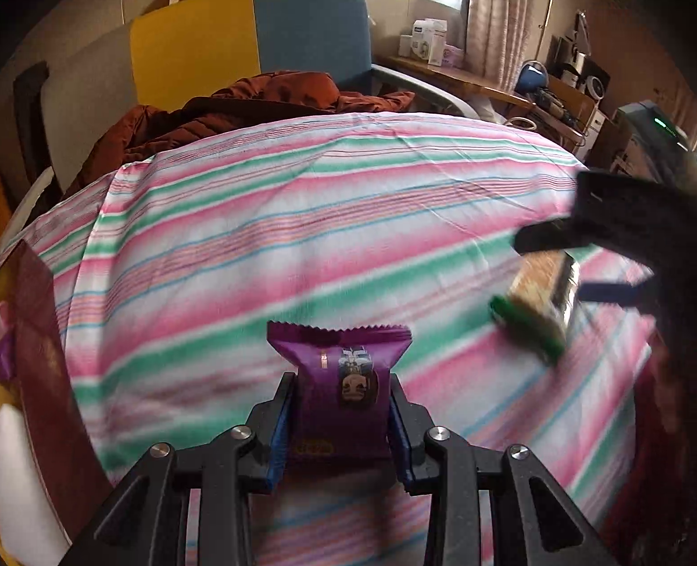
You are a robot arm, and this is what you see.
Could you estimate how far the rust-brown jacket near [238, 103] is from the camera? (in cm) Roughly is fine. Number only. If something is missing from the image, reply "none".
=> 36
Locate the purple snack packet with one point. If something is missing from the image, reply "none".
=> [341, 385]
The spot at [142, 216] vs the spot at [521, 369]: is the first one nearer the camera? Yes or no?
=> no
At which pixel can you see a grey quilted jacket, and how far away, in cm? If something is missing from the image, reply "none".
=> none
